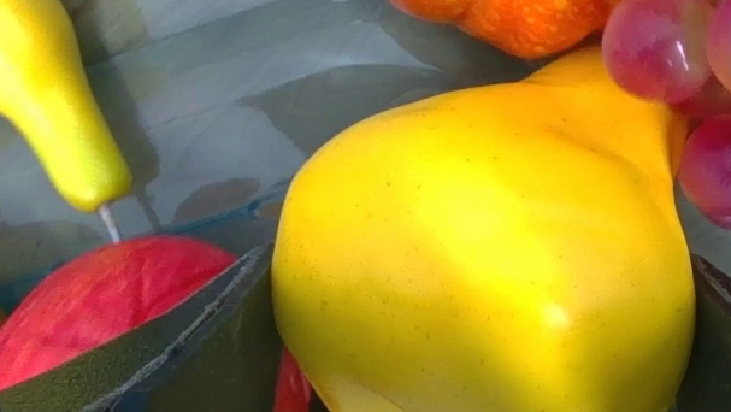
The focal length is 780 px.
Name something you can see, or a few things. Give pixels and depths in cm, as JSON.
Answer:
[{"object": "yellow pear-shaped fruit", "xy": [493, 281], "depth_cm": 10.4}, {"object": "red apple", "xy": [96, 299], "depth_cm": 15.1}]

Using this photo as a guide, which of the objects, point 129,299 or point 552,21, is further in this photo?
point 129,299

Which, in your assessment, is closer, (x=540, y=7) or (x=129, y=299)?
(x=540, y=7)

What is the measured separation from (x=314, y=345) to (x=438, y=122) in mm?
40

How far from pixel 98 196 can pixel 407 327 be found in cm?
10.7

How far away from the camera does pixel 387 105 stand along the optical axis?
18.4cm

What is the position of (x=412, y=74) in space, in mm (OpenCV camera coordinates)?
(11, -31, 182)

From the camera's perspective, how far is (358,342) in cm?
11.7

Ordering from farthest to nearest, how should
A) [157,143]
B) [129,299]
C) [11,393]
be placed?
[157,143] → [129,299] → [11,393]

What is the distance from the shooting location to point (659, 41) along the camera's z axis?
0.104 meters

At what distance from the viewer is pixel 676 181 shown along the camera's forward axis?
130 mm

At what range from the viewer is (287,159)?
0.193 meters

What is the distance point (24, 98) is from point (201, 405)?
0.104m

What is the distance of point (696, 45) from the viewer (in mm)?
102

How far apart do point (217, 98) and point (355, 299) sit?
9.4cm

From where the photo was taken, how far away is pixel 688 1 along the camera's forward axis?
0.331ft

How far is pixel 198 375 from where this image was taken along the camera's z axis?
104 millimetres

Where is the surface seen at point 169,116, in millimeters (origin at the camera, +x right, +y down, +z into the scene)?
(-46, -22, 197)
